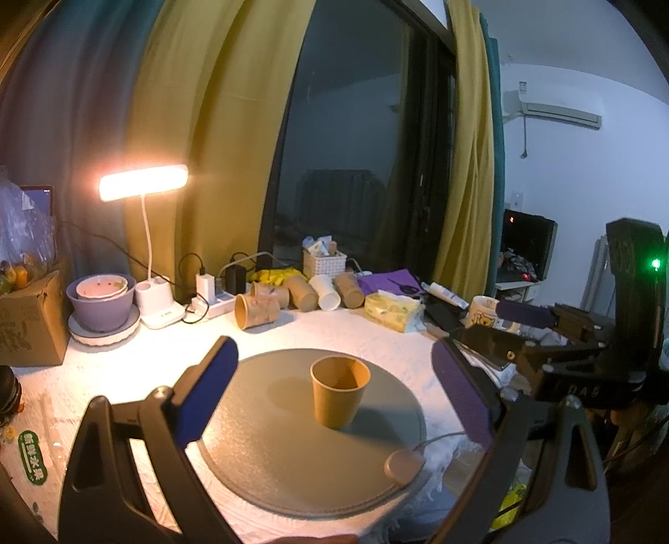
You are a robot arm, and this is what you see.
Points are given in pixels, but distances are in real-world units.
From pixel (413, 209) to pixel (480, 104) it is 0.735m.
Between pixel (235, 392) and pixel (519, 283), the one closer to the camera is pixel (235, 392).
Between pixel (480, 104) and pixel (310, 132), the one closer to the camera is pixel (310, 132).
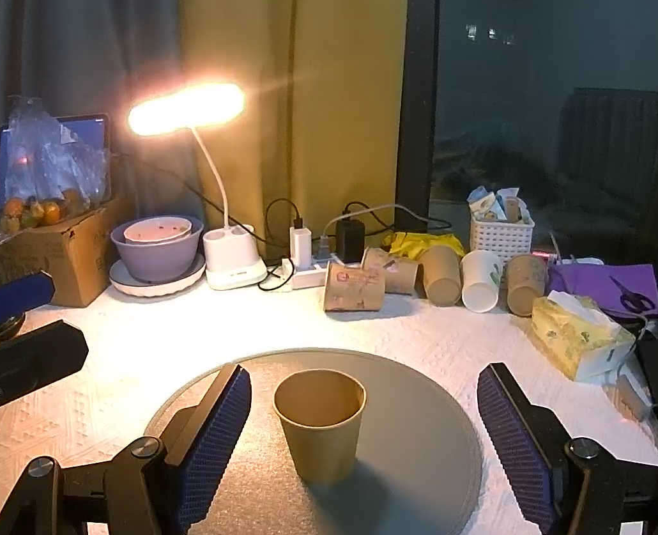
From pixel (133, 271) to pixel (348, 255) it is 0.366m.
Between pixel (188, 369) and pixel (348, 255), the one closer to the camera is pixel (188, 369).
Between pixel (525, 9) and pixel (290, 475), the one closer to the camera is pixel (290, 475).
